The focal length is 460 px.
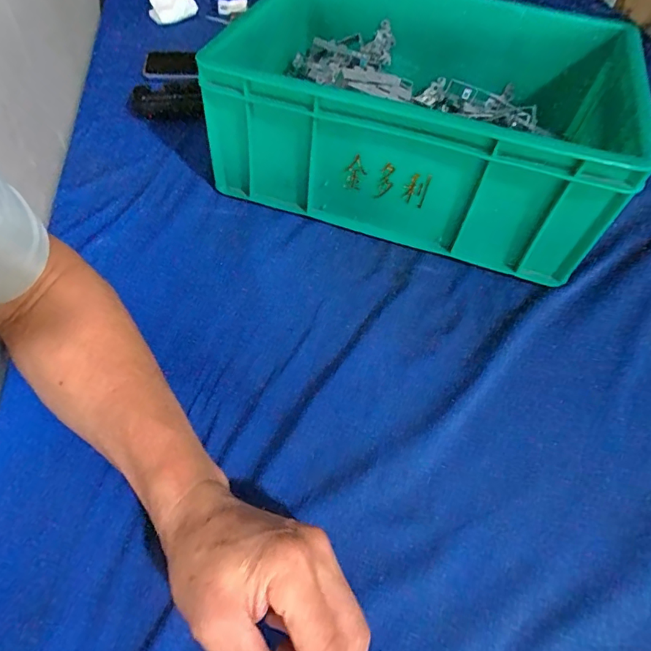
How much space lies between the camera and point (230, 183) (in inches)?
20.11

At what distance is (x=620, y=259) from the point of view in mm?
521

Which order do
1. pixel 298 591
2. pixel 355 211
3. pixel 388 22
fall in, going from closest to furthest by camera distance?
pixel 298 591
pixel 355 211
pixel 388 22

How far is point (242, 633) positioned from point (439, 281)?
35.5 centimetres

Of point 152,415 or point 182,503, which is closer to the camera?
point 182,503

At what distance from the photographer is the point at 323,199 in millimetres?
498

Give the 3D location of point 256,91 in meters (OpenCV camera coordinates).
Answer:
(-0.063, -0.211, 0.418)

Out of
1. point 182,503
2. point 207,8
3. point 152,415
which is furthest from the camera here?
point 207,8

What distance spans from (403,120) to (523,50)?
0.311 metres

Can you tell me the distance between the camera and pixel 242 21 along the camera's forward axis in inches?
30.19

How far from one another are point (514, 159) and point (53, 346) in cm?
38.9

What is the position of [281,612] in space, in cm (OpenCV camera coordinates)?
(-2.2, 14.0, 22.3)

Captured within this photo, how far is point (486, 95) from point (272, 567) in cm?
59.7

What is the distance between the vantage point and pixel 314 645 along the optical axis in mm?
217

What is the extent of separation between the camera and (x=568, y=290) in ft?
1.567

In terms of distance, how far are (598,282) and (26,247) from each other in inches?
20.38

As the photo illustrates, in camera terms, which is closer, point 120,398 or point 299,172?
point 120,398

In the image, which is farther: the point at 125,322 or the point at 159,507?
the point at 125,322

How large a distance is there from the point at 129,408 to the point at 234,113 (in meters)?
0.292

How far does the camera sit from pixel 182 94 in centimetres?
62.5

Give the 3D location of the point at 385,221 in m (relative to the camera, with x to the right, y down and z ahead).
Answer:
(0.063, -0.110, 0.494)

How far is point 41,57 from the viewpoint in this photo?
103.2 cm

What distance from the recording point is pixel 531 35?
56.7 cm
